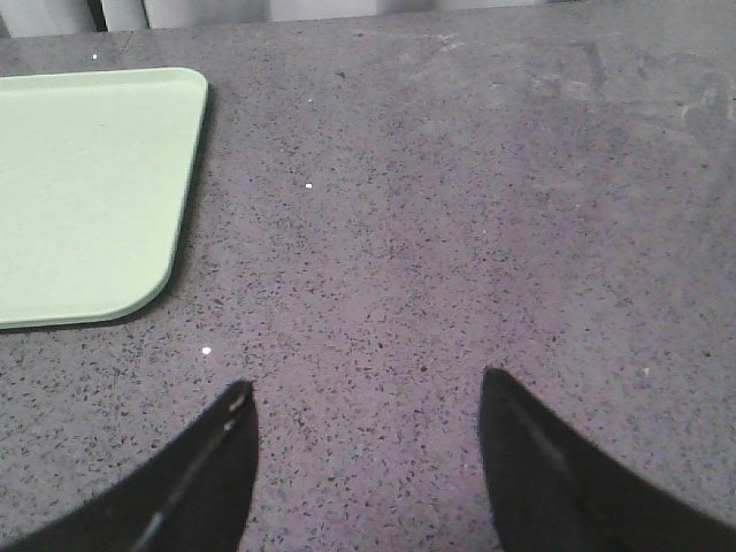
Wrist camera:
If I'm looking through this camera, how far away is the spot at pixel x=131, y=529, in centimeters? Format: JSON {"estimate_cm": 6.5}
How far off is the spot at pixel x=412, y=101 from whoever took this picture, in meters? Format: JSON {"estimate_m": 0.465}
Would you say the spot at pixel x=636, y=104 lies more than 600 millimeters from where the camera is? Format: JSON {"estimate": false}
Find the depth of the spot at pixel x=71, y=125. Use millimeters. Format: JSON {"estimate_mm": 450}
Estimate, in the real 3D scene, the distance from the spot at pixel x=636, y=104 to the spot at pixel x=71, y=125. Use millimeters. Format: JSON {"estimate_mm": 445}
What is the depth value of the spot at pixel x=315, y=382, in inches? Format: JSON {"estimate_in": 11.5}
